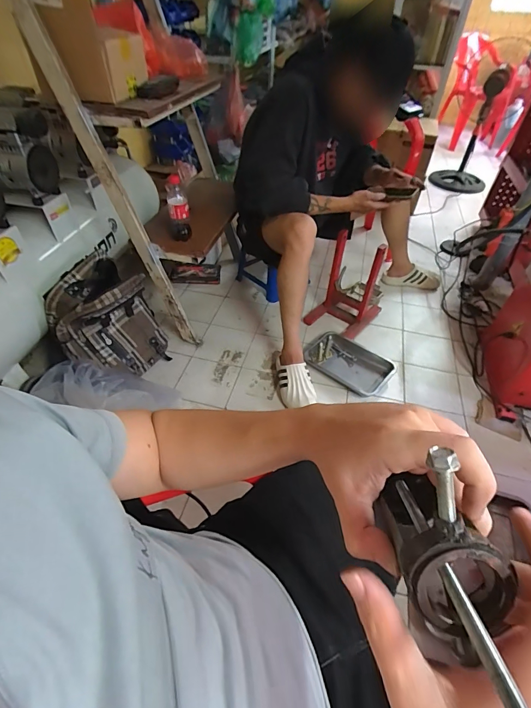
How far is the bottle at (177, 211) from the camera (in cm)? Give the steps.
Edge pixels: (172, 174), (184, 241)
Real size: about 21.4 cm
Apparent size = sqrt((184 - 172)^2 + (241 - 174)^2) = 68 px
Focal length: about 360 px
Depth = focal length * real size / apparent size = 360 * 21.4 / 68 = 113.3 cm
